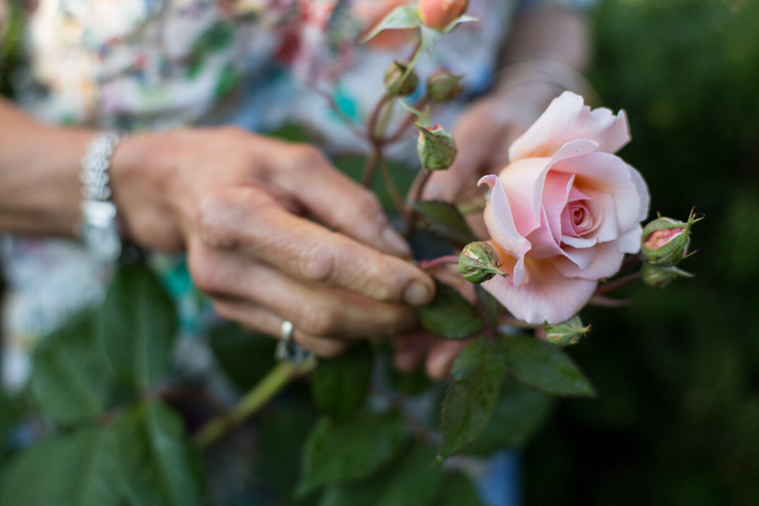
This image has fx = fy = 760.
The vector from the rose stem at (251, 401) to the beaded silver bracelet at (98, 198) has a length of 13.1 centimetres.
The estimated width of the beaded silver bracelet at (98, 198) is 1.6 centimetres.
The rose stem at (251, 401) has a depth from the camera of 40.1 centimetres.
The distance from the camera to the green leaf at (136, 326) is 38.2 centimetres.
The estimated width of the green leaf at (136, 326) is 3.8 centimetres.
